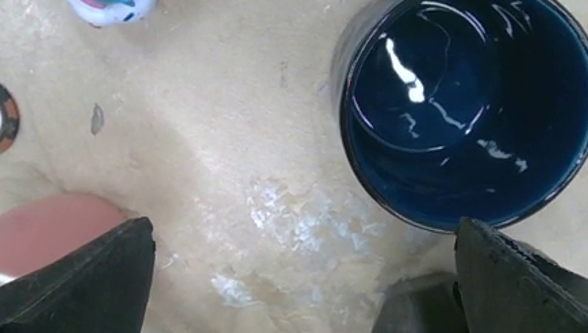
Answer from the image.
Measured in 3D, the distance from the spot at [384, 7] to the spot at [585, 201] is 17cm.
The range from the camera to the spot at [4, 233] is 22cm.
Measured point to point, the spot at [4, 233] and the spot at [294, 110] are 13cm apart.
Of the spot at [257, 309] and the spot at [8, 237], the shallower in depth is the spot at [8, 237].
A straight line from the spot at [285, 284] to the spot at [257, 309] would be 2cm long.
The distance between the camera and the spot at [285, 284] comes out to 31cm.
Looking at the spot at [384, 7] and the spot at [294, 110], the camera sits closer to the spot at [384, 7].
The depth of the spot at [585, 201] is 30cm.
